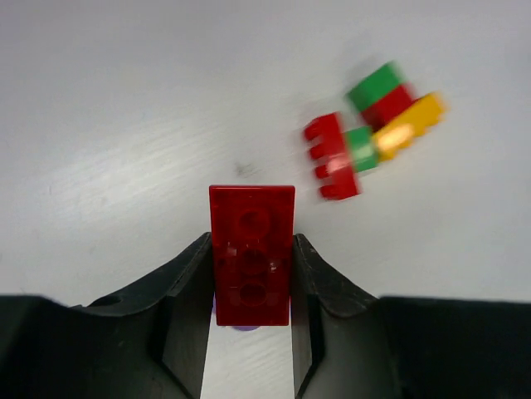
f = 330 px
Question: Is more or less of the green brick @ <358, 140> found on the photo's left half than on its right half?
Answer: Less.

Question: Viewed in portrait after a clockwise quarter-turn, does the yellow brick @ <397, 135> lie toward the top or bottom?
Answer: Bottom.

